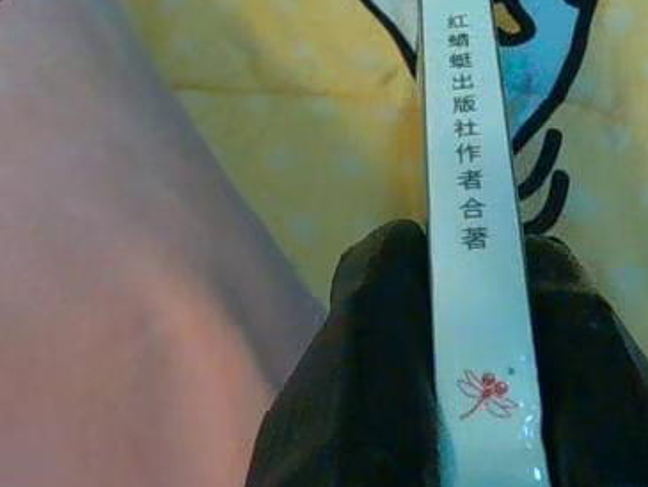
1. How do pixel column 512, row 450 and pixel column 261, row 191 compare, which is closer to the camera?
Pixel column 512, row 450, by the look of it.
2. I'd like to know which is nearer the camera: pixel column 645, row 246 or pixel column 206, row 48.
pixel column 645, row 246
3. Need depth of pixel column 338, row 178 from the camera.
Somewhere near 26.4 cm.
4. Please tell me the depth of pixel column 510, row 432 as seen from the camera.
The camera is 6.5 cm from pixel column 510, row 432.
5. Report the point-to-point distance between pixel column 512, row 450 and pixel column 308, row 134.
Approximately 22.2 cm.
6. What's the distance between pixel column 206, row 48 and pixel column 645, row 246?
19.6 cm
